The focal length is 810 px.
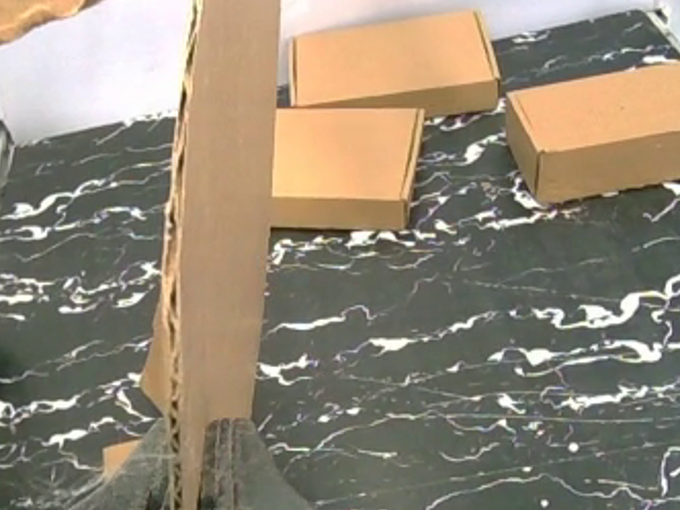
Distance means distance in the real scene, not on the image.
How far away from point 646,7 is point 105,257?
637 millimetres

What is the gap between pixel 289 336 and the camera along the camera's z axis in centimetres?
64.9

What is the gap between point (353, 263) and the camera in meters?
0.70

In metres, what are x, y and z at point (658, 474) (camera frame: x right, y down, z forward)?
(0.207, 0.144, 0.540)

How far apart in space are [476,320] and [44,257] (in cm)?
40.4

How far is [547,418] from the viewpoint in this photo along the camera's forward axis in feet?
1.89

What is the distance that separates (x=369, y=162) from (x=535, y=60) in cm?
25.4

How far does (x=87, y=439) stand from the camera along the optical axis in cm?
59.4

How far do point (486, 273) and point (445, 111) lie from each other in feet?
0.71

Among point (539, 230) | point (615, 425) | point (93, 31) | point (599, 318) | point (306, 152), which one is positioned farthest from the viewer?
point (93, 31)

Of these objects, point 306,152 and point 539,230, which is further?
point 306,152

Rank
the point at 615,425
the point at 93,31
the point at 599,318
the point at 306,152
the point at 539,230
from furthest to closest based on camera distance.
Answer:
the point at 93,31 > the point at 306,152 > the point at 539,230 > the point at 599,318 > the point at 615,425

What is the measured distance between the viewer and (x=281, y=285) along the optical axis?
0.69 meters

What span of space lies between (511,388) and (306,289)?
0.19 m

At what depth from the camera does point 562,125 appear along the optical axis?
724mm

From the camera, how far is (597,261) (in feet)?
2.22

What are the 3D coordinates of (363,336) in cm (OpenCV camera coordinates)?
(1.7, 6.6, 64.3)

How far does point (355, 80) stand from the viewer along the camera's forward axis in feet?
2.74

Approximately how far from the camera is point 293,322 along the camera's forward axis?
0.66 metres

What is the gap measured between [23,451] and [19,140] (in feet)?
1.46

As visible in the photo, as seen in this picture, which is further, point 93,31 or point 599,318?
point 93,31

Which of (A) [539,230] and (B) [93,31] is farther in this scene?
(B) [93,31]

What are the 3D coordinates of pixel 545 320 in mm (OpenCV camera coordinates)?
(156, 52, 639)
